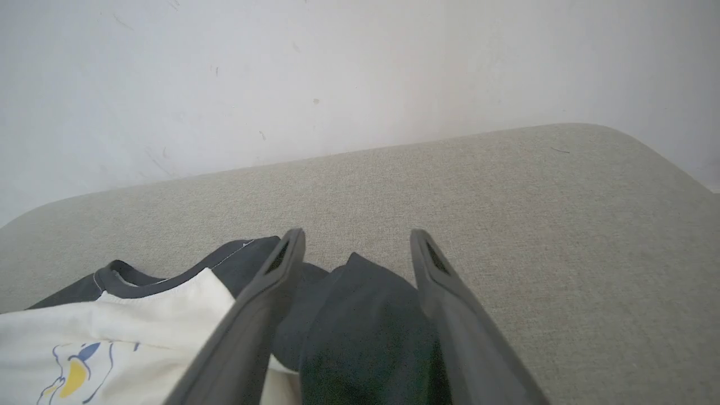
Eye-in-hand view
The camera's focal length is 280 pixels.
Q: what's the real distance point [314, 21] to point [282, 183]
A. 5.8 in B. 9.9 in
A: B.
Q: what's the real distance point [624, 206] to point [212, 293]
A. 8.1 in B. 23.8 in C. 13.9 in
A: C.
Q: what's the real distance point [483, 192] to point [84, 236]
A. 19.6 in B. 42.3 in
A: A.
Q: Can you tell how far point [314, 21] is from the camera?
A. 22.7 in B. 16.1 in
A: B.
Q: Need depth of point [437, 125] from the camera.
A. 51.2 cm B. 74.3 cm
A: A.
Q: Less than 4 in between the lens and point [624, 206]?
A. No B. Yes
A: A.
